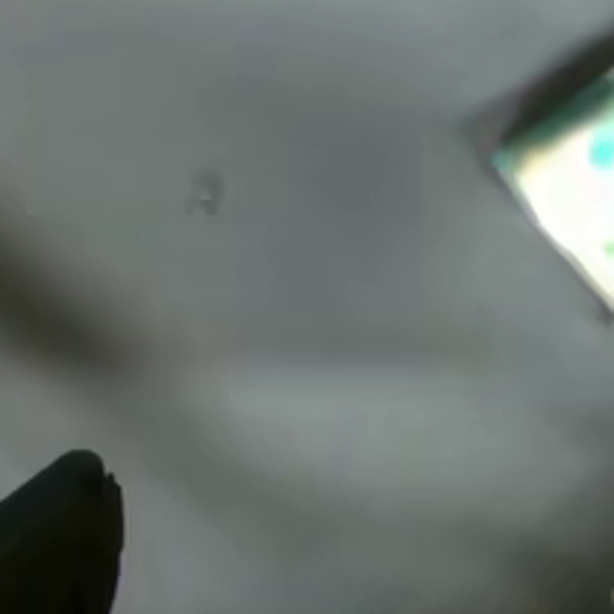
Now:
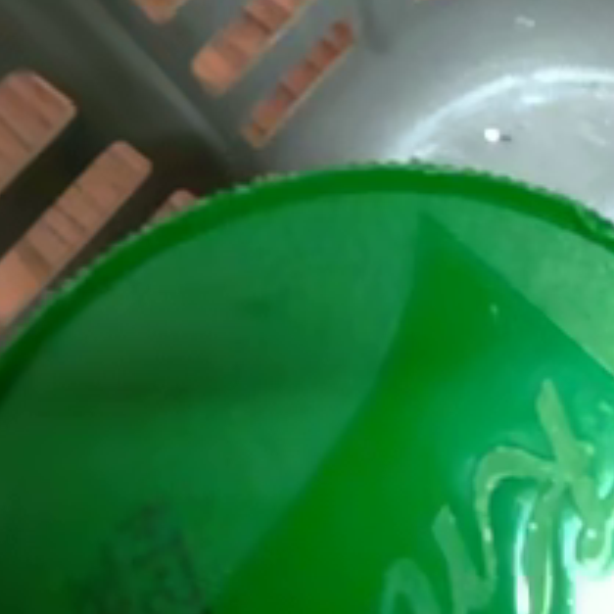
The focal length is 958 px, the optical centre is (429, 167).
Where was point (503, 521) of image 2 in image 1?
out of view
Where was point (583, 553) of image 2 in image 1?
out of view
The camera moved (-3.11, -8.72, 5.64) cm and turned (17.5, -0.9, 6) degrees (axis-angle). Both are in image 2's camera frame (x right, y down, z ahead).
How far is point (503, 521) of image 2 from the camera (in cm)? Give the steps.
In image 1: out of view, so can't triangulate
Depth ≈ 6.4 cm
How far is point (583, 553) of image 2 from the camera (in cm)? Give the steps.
In image 1: out of view, so can't triangulate
Depth ≈ 6.4 cm
